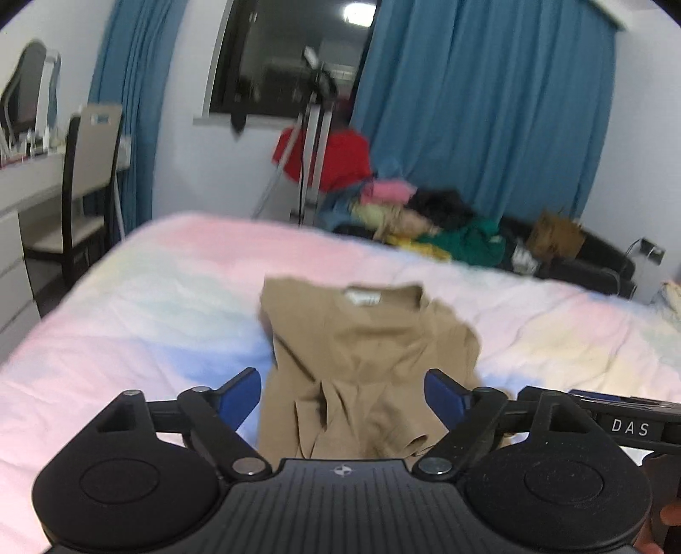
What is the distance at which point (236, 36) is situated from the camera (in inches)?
51.14

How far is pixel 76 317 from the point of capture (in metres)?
0.293

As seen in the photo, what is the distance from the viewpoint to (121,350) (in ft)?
0.899

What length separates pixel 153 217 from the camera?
164.4cm

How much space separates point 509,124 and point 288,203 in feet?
4.472

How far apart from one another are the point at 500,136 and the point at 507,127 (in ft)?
0.265

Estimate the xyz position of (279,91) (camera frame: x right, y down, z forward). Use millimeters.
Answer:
(-351, -1122, 1500)

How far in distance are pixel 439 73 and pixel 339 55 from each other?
0.561 metres

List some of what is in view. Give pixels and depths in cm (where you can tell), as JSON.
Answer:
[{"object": "pastel bed", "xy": [149, 324], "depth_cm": 32.0}, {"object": "white label", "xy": [363, 297]}, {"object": "curtains", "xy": [481, 107], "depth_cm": 143.5}, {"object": "tan T-shirt", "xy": [366, 362]}]

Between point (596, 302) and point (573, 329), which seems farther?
point (596, 302)

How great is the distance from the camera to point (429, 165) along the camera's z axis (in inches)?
63.21

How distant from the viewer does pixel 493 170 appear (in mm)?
1617

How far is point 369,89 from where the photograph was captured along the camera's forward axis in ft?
4.342

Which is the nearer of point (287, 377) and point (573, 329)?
point (287, 377)

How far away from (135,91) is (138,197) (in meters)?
0.629

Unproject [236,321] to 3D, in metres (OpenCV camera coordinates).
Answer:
(-0.128, 0.033, 0.371)

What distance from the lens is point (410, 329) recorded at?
0.356 meters

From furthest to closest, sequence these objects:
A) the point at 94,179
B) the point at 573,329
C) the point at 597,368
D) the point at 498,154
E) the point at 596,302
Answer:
the point at 498,154, the point at 94,179, the point at 596,302, the point at 573,329, the point at 597,368
